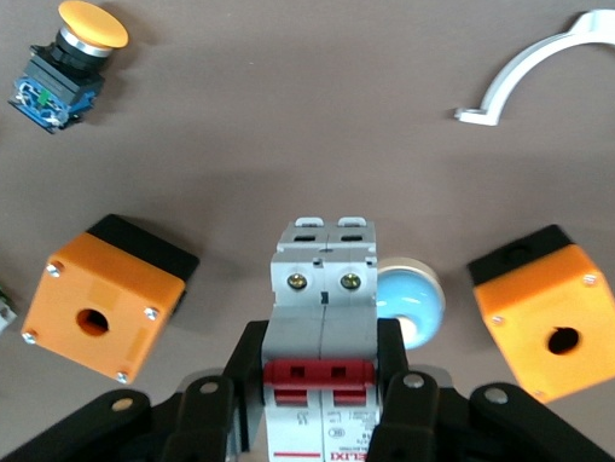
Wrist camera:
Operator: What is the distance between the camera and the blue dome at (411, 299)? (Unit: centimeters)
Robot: Approximately 31.3 centimeters.
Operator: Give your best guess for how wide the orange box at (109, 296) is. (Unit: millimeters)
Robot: Best guess: 80 millimeters.
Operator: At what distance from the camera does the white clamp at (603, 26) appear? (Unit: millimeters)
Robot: Around 269 millimeters.
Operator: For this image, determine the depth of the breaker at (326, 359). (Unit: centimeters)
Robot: Maybe 13.5 centimeters.
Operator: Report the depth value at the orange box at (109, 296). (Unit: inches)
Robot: Depth: 11.3 inches.
